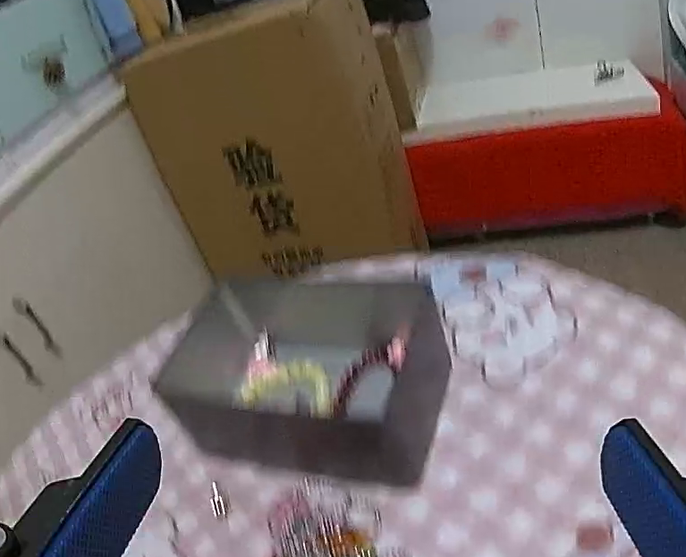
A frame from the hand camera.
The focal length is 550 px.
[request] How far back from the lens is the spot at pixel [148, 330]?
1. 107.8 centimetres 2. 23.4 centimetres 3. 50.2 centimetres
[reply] 1
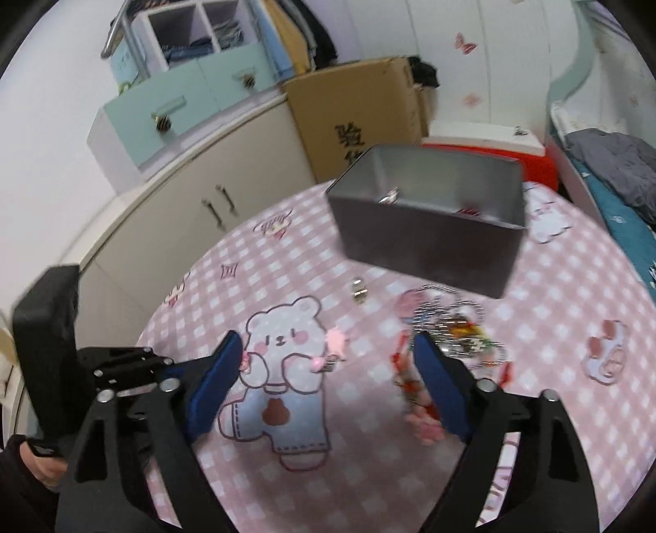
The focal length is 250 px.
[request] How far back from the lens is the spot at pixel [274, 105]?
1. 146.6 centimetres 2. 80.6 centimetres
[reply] 2
